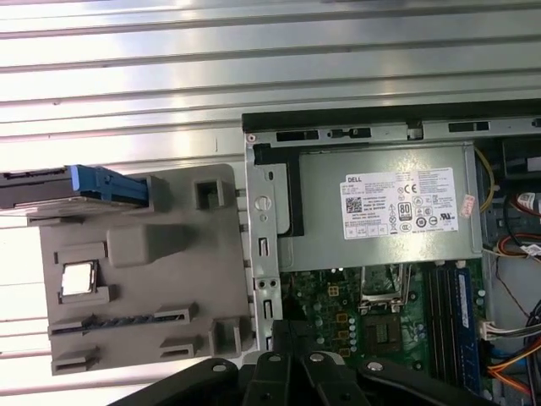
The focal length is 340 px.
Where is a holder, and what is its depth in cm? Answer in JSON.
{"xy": [152, 255], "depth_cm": 23.8}
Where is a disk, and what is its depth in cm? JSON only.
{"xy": [68, 188], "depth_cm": 21.9}
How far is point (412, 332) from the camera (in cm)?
35.9
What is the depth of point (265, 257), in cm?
20.5
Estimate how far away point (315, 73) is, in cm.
38.6
